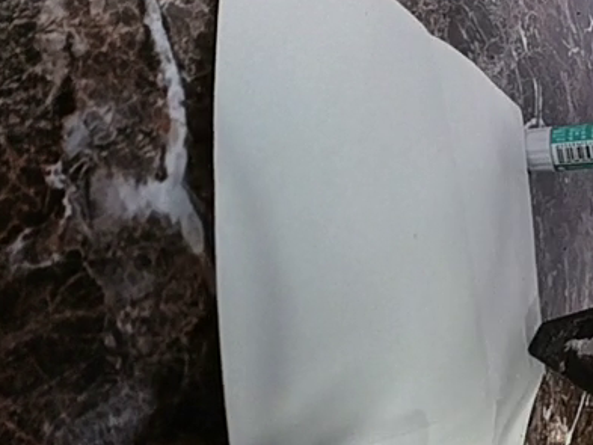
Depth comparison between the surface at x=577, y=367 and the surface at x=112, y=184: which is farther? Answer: surface at x=577, y=367
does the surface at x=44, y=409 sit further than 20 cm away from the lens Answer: nope
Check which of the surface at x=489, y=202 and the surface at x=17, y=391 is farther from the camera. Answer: surface at x=489, y=202
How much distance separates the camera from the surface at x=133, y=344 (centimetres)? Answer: 9.0
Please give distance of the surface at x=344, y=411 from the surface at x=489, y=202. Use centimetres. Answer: 11.4
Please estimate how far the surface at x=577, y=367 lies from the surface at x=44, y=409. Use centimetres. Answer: 20.4
